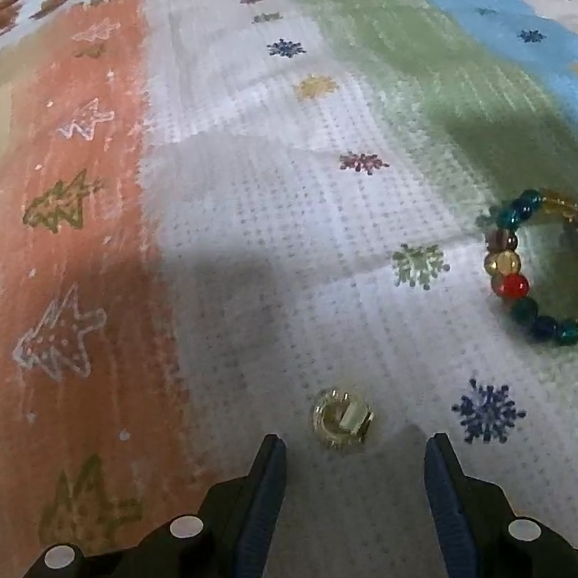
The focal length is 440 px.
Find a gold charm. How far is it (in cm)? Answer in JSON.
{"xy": [341, 416], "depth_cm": 12.9}
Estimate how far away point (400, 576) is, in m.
0.109
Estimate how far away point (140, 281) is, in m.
0.142
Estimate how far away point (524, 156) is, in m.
0.188
